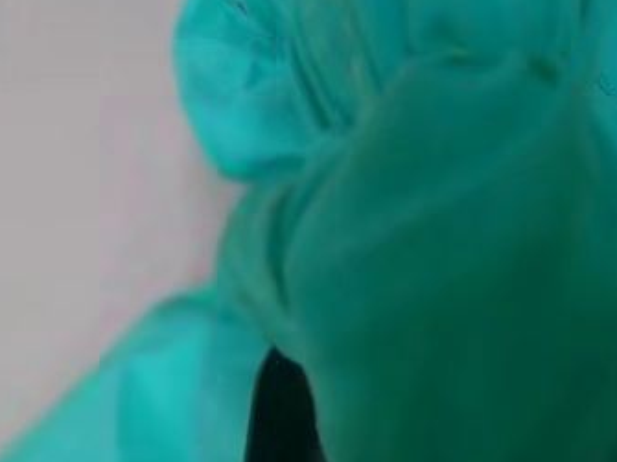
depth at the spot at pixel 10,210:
25.0 cm
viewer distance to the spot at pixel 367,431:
7.3 cm
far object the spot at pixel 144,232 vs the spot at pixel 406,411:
the spot at pixel 144,232
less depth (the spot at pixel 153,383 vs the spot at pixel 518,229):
the spot at pixel 518,229
